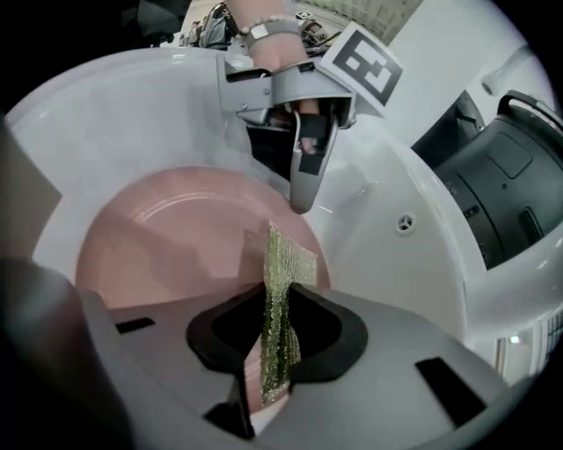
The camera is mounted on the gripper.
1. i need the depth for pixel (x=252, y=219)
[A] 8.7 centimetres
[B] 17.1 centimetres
B
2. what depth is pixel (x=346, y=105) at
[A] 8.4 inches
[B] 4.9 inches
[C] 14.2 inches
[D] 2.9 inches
D
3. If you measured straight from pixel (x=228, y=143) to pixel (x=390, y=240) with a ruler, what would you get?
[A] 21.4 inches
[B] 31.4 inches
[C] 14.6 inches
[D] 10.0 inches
D
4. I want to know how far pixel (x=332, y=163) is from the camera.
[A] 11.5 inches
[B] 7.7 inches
B
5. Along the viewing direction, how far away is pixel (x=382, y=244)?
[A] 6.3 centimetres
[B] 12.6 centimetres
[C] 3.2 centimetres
B
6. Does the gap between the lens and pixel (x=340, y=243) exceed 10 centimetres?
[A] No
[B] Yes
B
